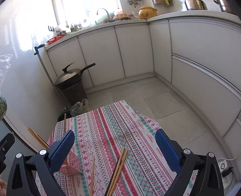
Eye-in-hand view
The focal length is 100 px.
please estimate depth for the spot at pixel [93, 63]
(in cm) The range from the camera to the spot at pixel [93, 63] is 76.7 cm.
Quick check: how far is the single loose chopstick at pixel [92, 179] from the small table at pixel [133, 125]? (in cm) Measured in 3D, the distance from the single loose chopstick at pixel [92, 179] to the small table at pixel [133, 125] is 27.3 cm.
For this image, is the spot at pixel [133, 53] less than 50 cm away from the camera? No.
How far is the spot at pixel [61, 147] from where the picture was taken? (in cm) The spot at pixel [61, 147] has a depth from the camera of 7.2 cm.
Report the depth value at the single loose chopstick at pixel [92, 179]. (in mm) The range from the camera to the single loose chopstick at pixel [92, 179] is 249 mm.
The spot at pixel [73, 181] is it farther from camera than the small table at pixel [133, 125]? No.
